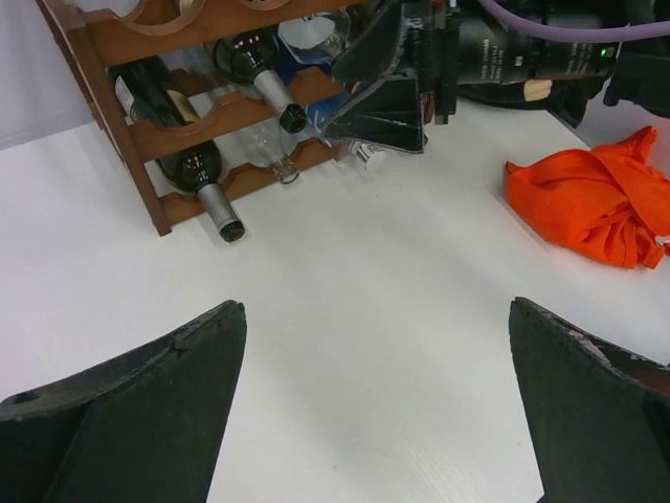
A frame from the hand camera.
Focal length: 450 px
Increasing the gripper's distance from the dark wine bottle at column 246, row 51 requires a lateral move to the right.
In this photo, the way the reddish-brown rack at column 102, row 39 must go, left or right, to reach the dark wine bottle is right.
